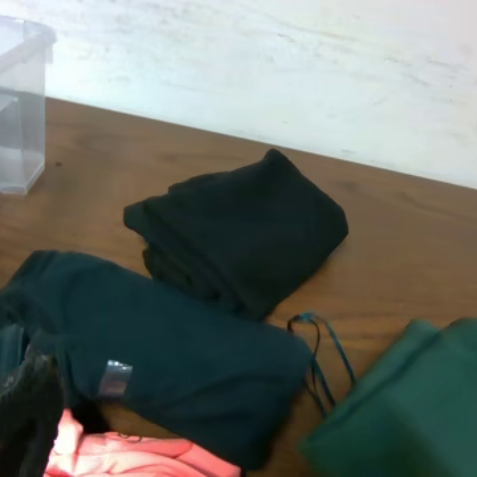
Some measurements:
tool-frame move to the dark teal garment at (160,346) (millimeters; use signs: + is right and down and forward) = -65, 86, 122
